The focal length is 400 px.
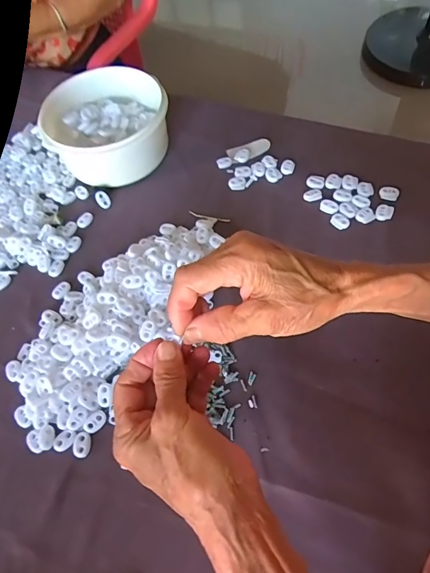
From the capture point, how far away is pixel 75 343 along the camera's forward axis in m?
0.398

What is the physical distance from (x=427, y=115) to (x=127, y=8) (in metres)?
1.069

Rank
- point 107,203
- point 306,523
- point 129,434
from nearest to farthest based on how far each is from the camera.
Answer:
point 129,434 < point 306,523 < point 107,203

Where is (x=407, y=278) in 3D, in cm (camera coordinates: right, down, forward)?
(12.4, -0.5, 25.8)

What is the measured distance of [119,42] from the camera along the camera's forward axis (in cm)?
79.4

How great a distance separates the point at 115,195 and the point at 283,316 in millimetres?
363

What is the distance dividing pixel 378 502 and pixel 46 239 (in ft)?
1.456

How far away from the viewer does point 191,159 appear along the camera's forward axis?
54.7 centimetres

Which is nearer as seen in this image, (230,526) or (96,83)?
(230,526)

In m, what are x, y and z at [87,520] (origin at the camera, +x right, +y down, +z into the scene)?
(-0.111, 0.202, 0.347)

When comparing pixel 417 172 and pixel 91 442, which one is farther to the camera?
pixel 417 172

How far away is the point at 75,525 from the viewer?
34.4 cm

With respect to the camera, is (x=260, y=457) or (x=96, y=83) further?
(x=96, y=83)

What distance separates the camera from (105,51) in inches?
31.69

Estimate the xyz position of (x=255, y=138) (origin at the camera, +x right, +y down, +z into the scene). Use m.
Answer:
(0.055, -0.203, 0.549)

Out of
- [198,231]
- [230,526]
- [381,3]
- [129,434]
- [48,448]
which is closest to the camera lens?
[230,526]

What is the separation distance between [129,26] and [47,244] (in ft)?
1.757

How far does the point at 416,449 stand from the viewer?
35.2 cm

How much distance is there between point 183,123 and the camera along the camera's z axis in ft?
1.893

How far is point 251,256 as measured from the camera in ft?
0.750

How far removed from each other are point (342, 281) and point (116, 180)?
0.361 m

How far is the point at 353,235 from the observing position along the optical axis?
0.473m

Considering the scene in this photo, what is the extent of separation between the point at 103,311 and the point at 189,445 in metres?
0.223
